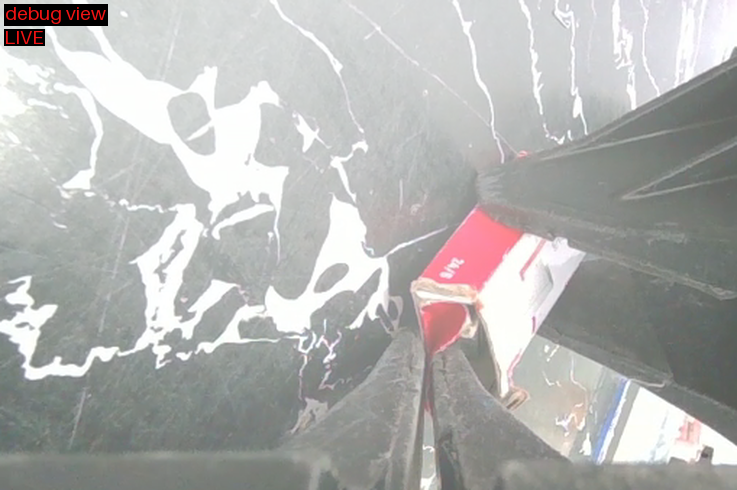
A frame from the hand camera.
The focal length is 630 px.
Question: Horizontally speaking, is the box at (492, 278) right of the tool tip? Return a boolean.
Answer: true

